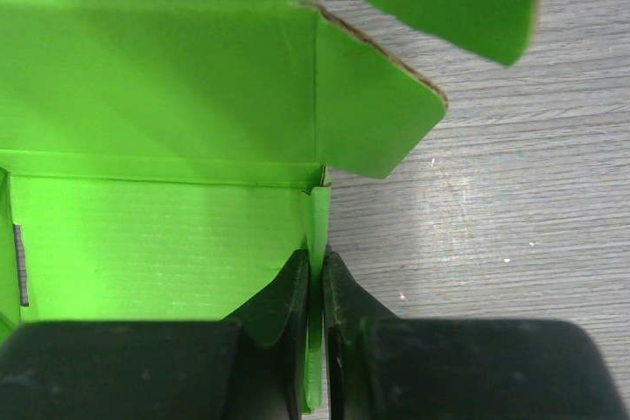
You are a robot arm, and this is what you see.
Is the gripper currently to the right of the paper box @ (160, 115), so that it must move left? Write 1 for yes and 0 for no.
1
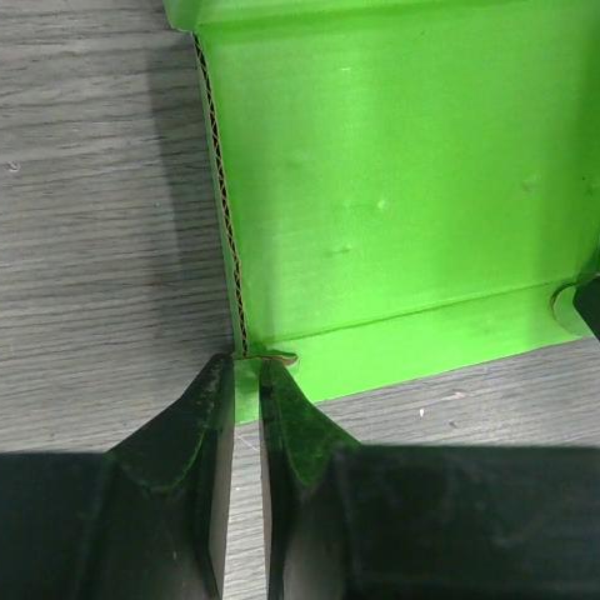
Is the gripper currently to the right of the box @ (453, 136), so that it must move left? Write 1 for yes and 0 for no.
0
